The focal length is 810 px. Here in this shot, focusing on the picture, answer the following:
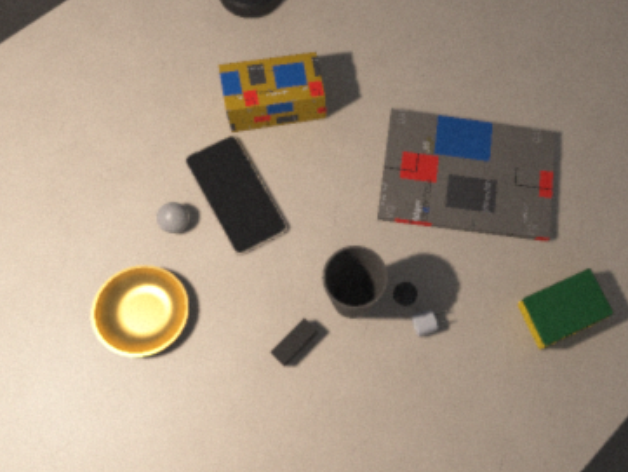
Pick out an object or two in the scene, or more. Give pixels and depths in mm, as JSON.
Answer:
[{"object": "ball", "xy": [173, 216], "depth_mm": 1053}, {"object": "bowl", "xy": [140, 310], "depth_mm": 1056}, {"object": "sponge", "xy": [564, 309], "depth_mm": 1009}, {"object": "phone", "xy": [235, 195], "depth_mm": 1092}]

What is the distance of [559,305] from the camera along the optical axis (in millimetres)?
1010

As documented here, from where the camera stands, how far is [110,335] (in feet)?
3.41

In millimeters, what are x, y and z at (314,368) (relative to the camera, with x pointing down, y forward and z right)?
(165, 1032, 2)

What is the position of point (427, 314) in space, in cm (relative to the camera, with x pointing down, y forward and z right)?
(10.0, 102.5, 14.4)

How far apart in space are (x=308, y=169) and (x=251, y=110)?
110 millimetres

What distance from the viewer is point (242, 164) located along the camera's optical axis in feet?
3.62

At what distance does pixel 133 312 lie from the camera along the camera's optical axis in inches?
41.55

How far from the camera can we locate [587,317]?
100.4 cm

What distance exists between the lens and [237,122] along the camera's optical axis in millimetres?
1099

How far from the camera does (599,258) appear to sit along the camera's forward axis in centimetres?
106.3

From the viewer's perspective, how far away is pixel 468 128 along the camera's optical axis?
3.636 ft
